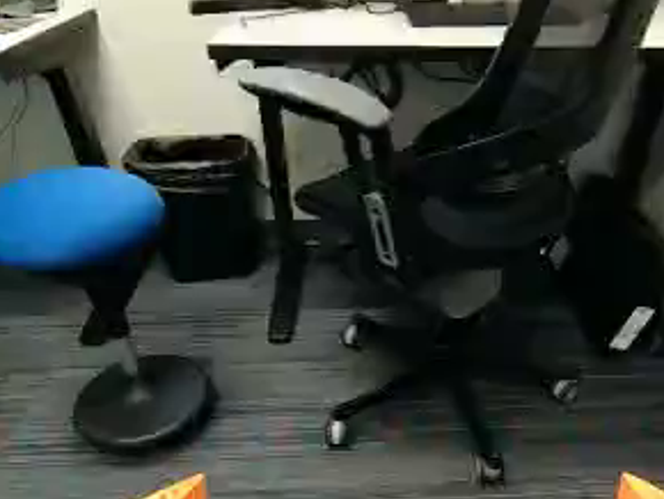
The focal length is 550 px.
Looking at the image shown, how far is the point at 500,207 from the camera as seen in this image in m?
0.976

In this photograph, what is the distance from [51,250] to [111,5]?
1037 millimetres

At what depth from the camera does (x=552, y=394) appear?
4.305ft

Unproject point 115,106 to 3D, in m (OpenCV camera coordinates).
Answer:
(-0.652, -0.416, 1.892)

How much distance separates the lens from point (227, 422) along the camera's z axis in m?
1.322

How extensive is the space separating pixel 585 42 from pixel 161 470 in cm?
114.4

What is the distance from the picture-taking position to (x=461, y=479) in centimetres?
111.7

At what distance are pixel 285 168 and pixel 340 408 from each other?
78.2cm

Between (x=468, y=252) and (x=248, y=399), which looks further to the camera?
(x=248, y=399)

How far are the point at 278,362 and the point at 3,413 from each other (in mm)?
681

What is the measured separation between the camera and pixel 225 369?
149.5 cm

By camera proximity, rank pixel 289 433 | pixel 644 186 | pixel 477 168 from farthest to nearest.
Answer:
1. pixel 644 186
2. pixel 289 433
3. pixel 477 168

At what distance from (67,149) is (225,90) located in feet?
1.852

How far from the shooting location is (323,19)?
1.453 meters

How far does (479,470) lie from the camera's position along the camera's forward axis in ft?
3.571

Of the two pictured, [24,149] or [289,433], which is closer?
[289,433]

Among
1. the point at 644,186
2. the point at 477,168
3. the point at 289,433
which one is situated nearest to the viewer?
the point at 477,168

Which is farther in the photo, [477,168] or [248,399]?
[248,399]

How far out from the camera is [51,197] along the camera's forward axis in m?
1.038

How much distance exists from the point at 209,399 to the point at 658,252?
4.071 feet

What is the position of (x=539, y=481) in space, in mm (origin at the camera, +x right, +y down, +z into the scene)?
(457, 507, 1095)

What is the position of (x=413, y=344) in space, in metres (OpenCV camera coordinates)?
(0.232, 0.270, 1.532)

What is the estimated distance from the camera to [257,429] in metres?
1.295
